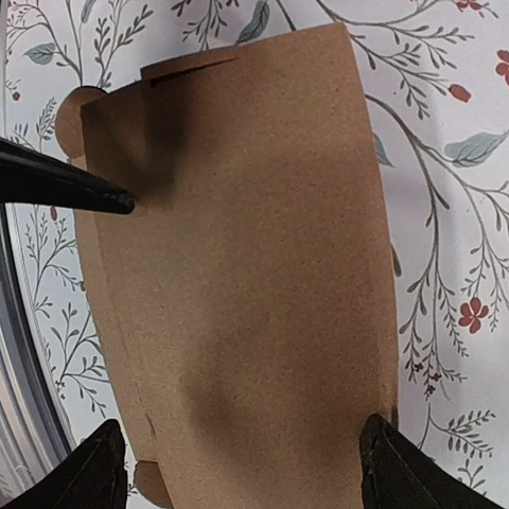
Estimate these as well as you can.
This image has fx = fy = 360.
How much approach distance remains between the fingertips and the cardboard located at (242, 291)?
Around 2.3 centimeters
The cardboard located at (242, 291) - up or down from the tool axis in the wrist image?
Up
